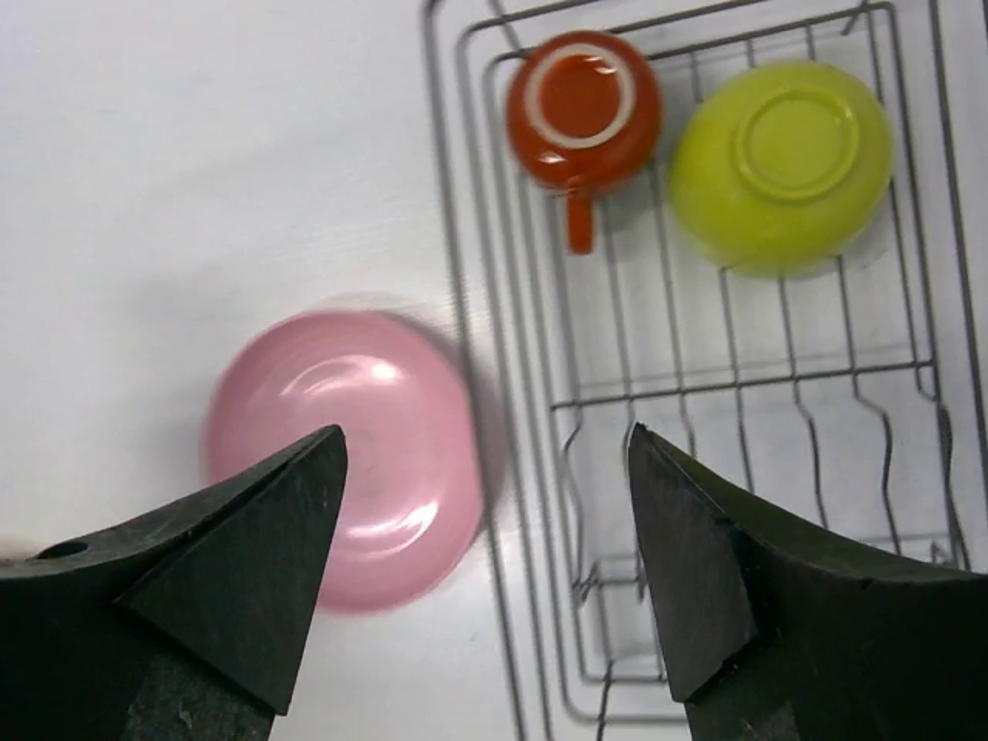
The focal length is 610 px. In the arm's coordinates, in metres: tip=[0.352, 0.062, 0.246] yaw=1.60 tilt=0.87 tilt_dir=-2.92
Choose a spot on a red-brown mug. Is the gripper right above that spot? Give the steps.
Red-brown mug: at (584, 105)
Going straight down, the gripper lands at: (585, 385)
Offset right in the picture ~ 0.008 m
Offset up in the picture ~ 0.142 m
Picture right, in the arm's axes = (cos(yaw), sin(yaw)) = (cos(1.60), sin(1.60)) = (-0.029, 1.000)
Picture up, in the arm's axes = (-sin(yaw), cos(yaw)) = (-1.000, -0.029)
Move = offset right * picture right + offset up * picture up = 0.008 * (-0.029, 1.000) + 0.142 * (-1.000, -0.029) = (-0.142, 0.004) m
New position = tip + move = (0.352, 0.062) + (-0.142, 0.004) = (0.210, 0.066) m
Length of the move = sqrt((-0.142)**2 + 0.004**2) = 0.142 m
Lined up (within 0.02 m)? 0.142 >= 0.02, so no
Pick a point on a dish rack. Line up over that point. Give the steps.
Dish rack: at (741, 386)
Going straight down, the gripper lands at: (585, 385)
Offset right in the picture ~ 0.093 m
Offset up in the picture ~ 0.000 m
Picture right, in the arm's axes = (cos(yaw), sin(yaw)) = (cos(1.60), sin(1.60)) = (-0.029, 1.000)
Picture up, in the arm's axes = (-sin(yaw), cos(yaw)) = (-1.000, -0.029)
Move = offset right * picture right + offset up * picture up = 0.093 * (-0.029, 1.000) + 0.000 * (-1.000, -0.029) = (-0.003, 0.093) m
New position = tip + move = (0.352, 0.062) + (-0.003, 0.093) = (0.349, 0.155) m
Length of the move = sqrt((-0.003)**2 + 0.093**2) = 0.093 m
Lined up before moving (within 0.02 m)? 0.093 >= 0.02, so no
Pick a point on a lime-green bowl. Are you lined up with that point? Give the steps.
Lime-green bowl: at (780, 162)
Going straight down, the gripper lands at: (585, 385)
Offset right in the picture ~ 0.099 m
Offset up in the picture ~ 0.109 m
Picture right, in the arm's axes = (cos(yaw), sin(yaw)) = (cos(1.60), sin(1.60)) = (-0.029, 1.000)
Picture up, in the arm's axes = (-sin(yaw), cos(yaw)) = (-1.000, -0.029)
Move = offset right * picture right + offset up * picture up = 0.099 * (-0.029, 1.000) + 0.109 * (-1.000, -0.029) = (-0.112, 0.096) m
New position = tip + move = (0.352, 0.062) + (-0.112, 0.096) = (0.240, 0.158) m
Length of the move = sqrt((-0.112)**2 + 0.096**2) = 0.148 m
Lined up (within 0.02 m)? 0.148 >= 0.02, so no
